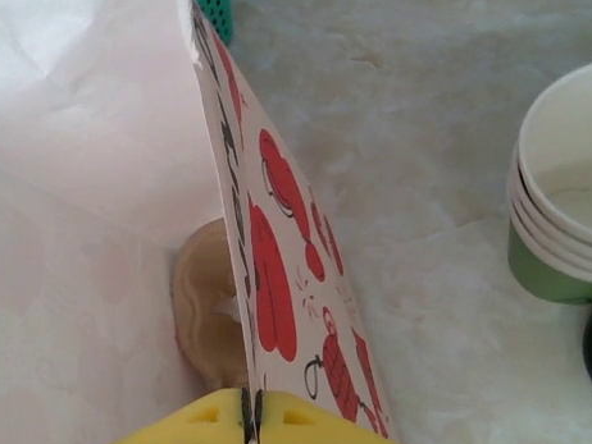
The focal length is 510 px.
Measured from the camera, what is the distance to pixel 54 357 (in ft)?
0.76

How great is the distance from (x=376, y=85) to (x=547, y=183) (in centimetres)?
18.8

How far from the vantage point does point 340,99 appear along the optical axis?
1.476 feet

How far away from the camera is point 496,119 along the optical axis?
40.6 centimetres

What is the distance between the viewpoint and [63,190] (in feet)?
0.86

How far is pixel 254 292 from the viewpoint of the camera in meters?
0.11

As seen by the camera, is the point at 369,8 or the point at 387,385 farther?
the point at 369,8

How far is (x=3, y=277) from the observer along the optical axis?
0.22 metres

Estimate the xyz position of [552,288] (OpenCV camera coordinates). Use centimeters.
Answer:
(14.7, 3.9, 30.2)

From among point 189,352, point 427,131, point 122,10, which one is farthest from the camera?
point 427,131

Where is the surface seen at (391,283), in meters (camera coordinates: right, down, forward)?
(0.069, 0.045, 0.376)

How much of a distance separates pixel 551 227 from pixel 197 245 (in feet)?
0.70

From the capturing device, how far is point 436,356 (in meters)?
0.35

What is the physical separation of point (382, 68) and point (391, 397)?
0.28 m

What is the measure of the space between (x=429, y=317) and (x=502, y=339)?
48mm

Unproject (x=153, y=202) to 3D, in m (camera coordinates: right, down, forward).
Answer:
(-0.087, -0.012, 0.301)

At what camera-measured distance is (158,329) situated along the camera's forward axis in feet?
1.04

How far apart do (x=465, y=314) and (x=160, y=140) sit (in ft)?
0.78

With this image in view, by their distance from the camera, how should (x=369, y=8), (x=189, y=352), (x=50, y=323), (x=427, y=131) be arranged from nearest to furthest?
(x=50, y=323)
(x=189, y=352)
(x=427, y=131)
(x=369, y=8)

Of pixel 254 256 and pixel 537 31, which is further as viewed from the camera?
pixel 537 31

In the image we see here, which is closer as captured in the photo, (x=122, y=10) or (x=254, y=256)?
(x=254, y=256)

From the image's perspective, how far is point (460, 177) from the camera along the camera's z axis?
395 millimetres

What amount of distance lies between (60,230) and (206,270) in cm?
11.2
